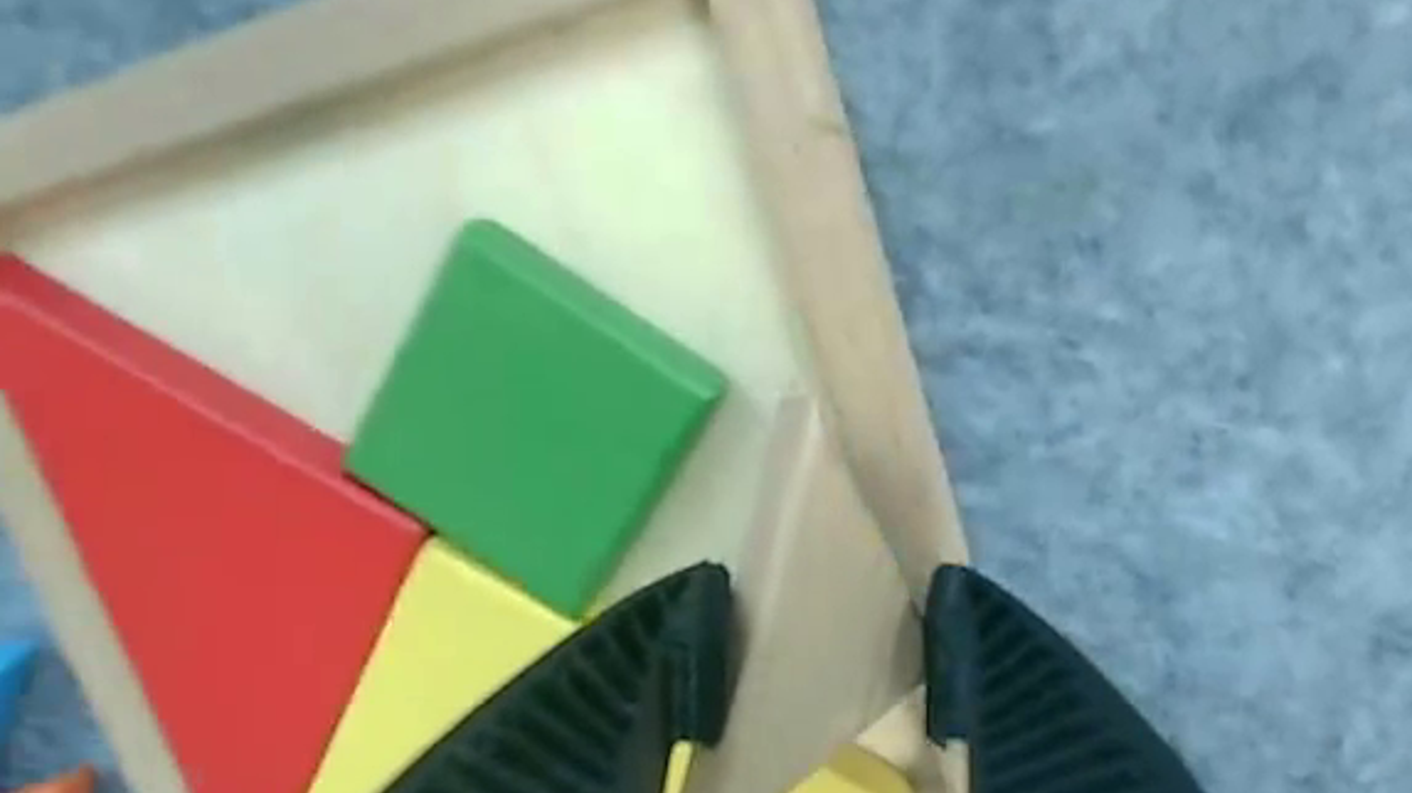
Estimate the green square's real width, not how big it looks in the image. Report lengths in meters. 0.034 m
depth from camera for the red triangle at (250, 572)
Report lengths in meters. 0.141 m
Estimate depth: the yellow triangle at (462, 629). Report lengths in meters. 0.138 m
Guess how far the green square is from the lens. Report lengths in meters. 0.130 m
